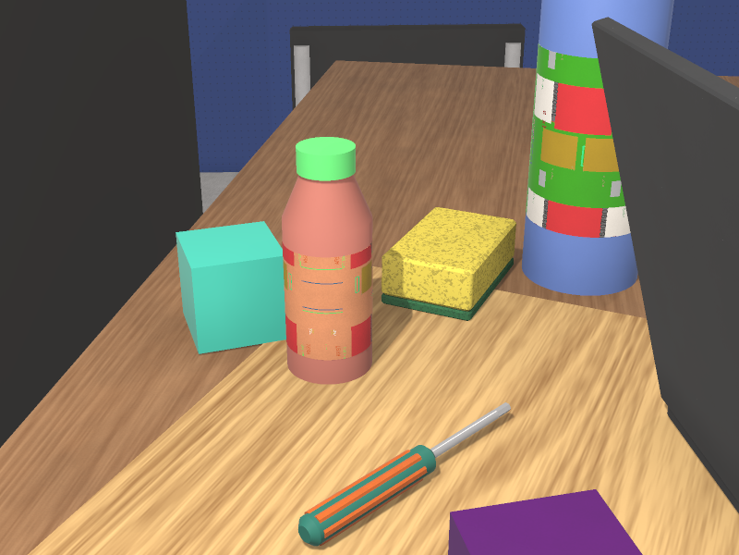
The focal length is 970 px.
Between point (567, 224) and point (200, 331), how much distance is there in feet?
0.76

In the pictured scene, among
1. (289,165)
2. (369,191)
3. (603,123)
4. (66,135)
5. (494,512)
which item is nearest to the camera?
(494,512)

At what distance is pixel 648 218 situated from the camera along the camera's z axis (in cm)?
41.3

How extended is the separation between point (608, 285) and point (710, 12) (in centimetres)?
314.4

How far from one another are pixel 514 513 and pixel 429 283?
255 mm

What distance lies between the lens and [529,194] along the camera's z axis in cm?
62.1

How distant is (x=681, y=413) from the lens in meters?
0.46

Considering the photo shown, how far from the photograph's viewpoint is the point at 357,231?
48.5cm

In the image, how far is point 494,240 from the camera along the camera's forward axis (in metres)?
0.61

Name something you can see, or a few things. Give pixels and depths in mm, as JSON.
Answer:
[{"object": "bottle", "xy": [327, 265], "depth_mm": 487}, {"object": "cube", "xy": [232, 286], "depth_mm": 535}]

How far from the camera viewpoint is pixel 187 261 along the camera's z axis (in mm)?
536

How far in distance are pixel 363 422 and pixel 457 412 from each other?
0.05m

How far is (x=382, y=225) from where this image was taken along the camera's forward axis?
720 millimetres

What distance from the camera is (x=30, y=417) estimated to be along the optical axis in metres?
0.49

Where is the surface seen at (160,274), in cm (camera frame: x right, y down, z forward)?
(-13.9, -0.2, 64.3)

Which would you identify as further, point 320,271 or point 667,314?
point 320,271

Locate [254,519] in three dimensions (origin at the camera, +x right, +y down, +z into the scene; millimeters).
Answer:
(-50, 104, 418)

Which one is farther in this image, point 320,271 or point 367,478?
point 320,271
